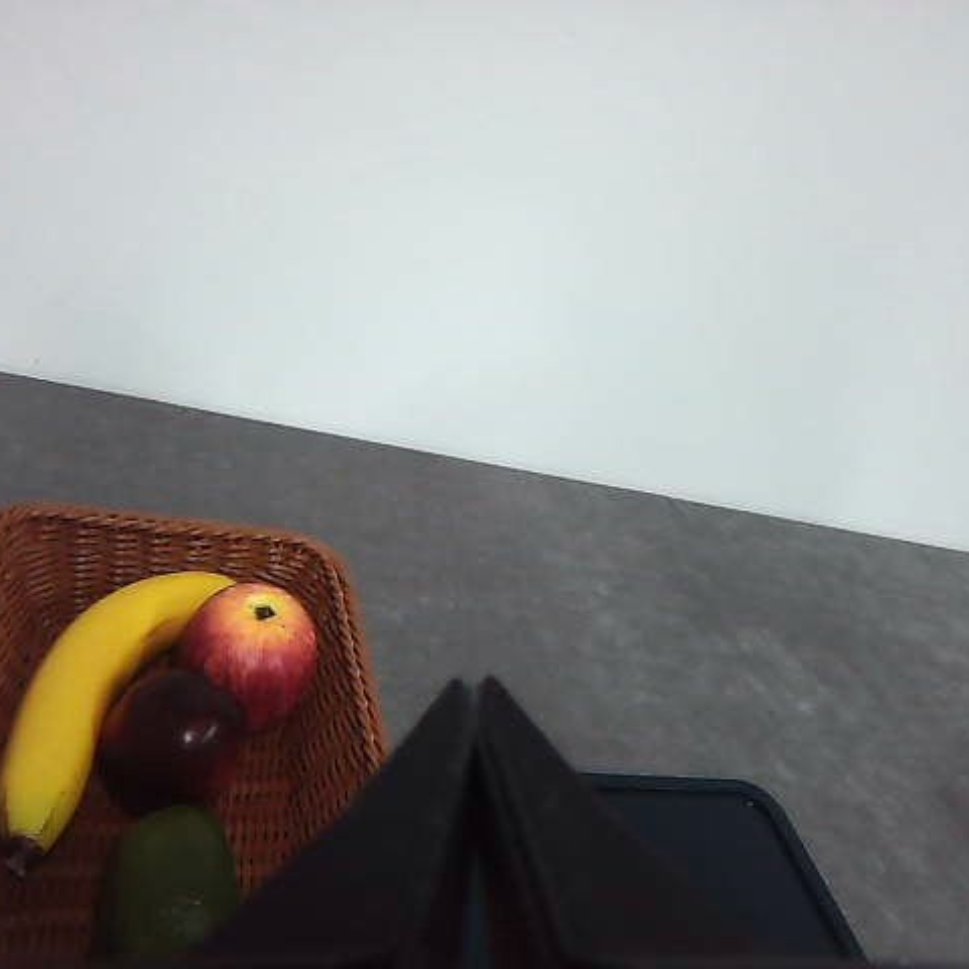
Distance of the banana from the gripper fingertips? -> approximately 14.2 in
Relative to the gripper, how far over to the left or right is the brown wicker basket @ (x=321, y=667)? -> left 3.4 in
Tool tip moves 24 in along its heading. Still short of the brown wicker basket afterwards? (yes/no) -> no
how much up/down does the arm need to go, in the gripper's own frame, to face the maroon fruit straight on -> down 6.9 in
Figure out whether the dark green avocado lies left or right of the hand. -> left
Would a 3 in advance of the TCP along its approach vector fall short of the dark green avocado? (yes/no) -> yes
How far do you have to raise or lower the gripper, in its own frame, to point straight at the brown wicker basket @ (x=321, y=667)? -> down 7.9 in
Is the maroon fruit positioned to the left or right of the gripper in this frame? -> left
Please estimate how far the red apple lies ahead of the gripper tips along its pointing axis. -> approximately 11.5 in
